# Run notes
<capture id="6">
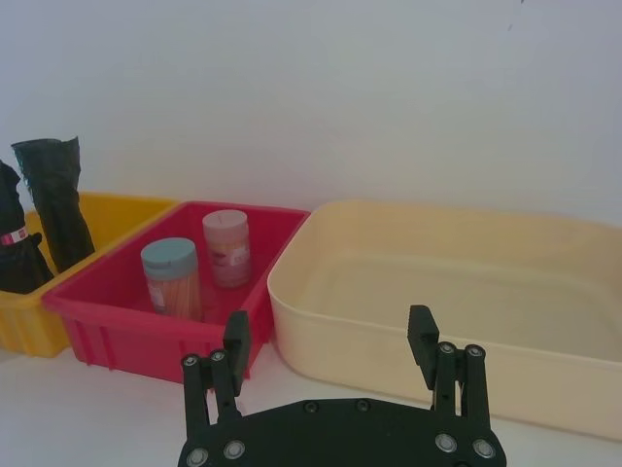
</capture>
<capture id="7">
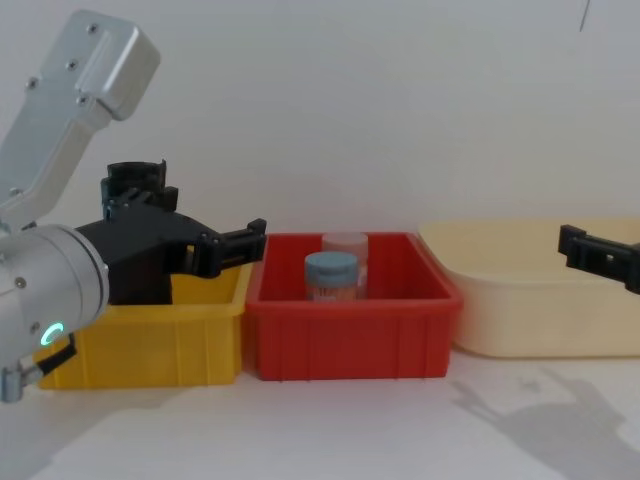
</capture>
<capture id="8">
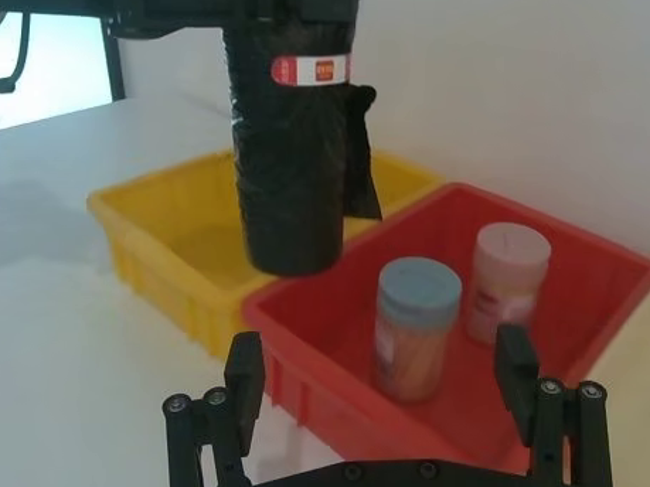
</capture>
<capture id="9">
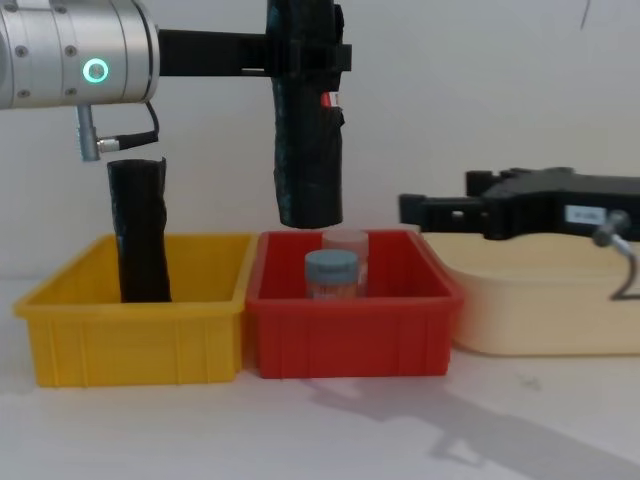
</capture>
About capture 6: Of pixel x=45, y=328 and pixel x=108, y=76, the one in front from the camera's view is pixel x=45, y=328.
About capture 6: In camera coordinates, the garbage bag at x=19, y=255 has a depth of 347 mm.
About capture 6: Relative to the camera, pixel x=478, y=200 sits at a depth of 473 mm.
